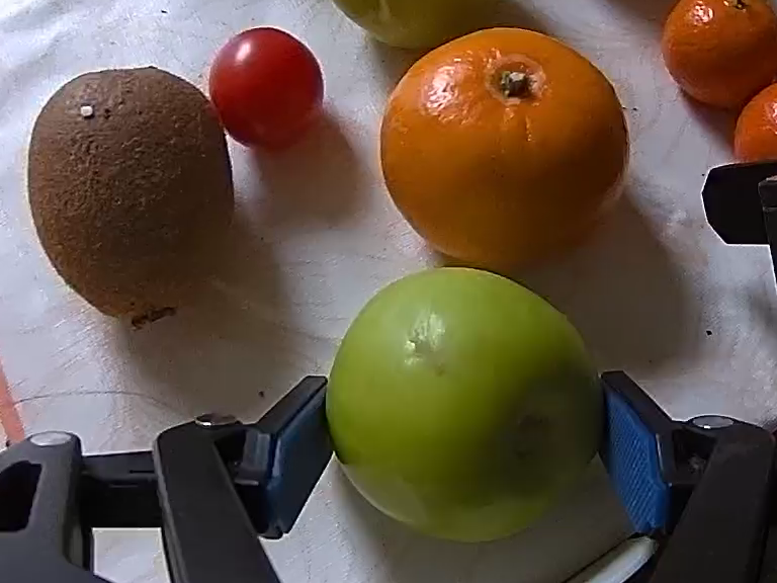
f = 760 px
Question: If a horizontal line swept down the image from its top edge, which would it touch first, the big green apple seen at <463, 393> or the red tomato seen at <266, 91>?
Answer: The red tomato.

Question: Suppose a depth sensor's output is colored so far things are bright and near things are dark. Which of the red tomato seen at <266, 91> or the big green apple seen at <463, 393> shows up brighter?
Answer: The red tomato.

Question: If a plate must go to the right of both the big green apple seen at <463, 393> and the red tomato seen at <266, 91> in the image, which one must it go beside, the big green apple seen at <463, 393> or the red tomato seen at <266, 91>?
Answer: The big green apple.

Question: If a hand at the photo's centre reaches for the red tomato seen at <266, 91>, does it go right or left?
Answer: Left.

